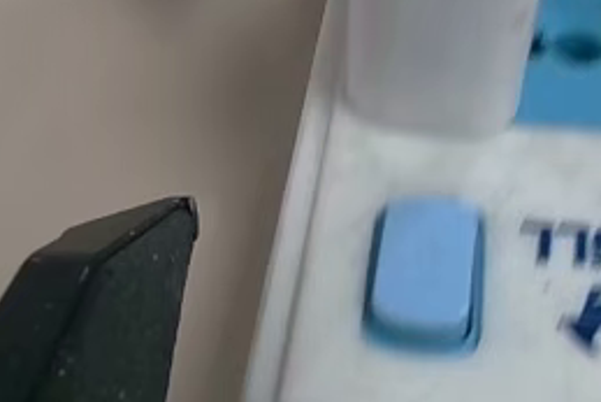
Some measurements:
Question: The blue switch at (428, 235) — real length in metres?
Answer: Estimated 0.018 meters.

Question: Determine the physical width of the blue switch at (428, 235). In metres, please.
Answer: It's about 0.012 meters across.

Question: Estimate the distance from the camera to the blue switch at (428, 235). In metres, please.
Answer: Somewhere near 0.103 meters.

